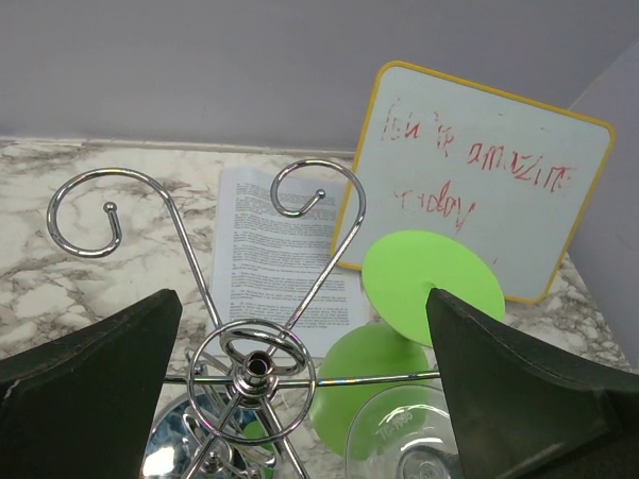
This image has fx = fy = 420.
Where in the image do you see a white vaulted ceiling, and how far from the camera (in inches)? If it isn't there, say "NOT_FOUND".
NOT_FOUND
Can you tell how far the printed sheet is from the camera? If it isn't there, say "NOT_FOUND".
23.5 inches
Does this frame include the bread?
no
